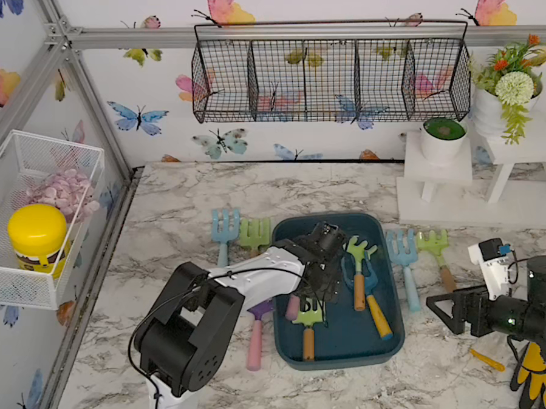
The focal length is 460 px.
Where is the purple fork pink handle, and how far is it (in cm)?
(255, 344), 91.3 cm
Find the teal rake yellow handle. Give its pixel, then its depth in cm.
(384, 326), 92.7 cm
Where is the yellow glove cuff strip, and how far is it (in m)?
(498, 365), 0.885 m
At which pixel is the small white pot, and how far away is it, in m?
(442, 139), 0.965 m
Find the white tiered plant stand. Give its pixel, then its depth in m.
(531, 182), 1.224 m
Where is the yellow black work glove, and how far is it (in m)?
(534, 383), 0.861 m
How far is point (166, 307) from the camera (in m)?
0.538
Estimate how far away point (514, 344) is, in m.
0.696
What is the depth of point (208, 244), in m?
1.089
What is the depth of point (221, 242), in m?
1.076
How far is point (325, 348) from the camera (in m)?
0.910
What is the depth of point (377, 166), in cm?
124.5
